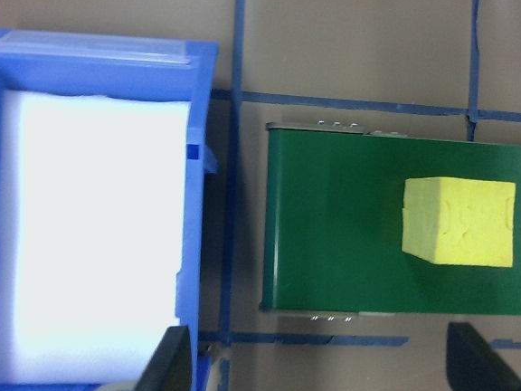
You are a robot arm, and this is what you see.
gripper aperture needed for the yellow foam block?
8.1 cm.
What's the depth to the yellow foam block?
29.7 cm.
